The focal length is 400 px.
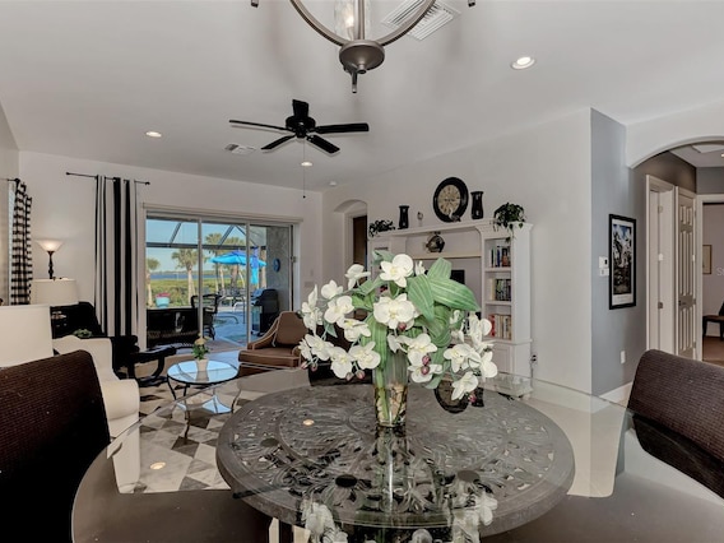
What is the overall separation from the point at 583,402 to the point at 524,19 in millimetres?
2080

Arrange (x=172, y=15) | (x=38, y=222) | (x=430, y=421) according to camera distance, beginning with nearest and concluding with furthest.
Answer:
(x=430, y=421) → (x=172, y=15) → (x=38, y=222)

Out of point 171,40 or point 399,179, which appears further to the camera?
point 399,179

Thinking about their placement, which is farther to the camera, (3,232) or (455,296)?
(3,232)

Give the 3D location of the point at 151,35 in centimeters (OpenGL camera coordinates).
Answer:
(-124, 139, -235)

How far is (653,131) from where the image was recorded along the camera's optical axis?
3.75 m

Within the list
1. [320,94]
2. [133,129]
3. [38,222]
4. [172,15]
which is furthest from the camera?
[38,222]

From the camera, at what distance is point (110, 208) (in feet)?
16.7

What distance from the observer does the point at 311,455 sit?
4.14ft

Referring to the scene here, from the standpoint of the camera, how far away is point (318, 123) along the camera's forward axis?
12.2 feet

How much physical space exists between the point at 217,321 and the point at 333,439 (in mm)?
5427

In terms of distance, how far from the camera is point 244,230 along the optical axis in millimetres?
6581

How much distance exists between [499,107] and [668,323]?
321 centimetres

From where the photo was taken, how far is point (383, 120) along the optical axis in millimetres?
3725

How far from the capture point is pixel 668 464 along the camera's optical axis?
1.32 m

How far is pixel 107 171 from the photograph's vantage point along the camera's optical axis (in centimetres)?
512

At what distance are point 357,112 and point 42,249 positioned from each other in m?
4.05

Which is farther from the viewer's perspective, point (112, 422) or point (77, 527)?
point (112, 422)

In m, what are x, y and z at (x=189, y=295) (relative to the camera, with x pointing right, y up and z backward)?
(-2.60, -0.35, -6.01)

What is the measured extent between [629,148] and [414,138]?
6.66 ft

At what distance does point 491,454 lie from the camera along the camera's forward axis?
1.30 m

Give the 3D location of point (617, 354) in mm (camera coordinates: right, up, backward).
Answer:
(2406, -787, -3847)

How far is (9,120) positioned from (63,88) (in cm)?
113
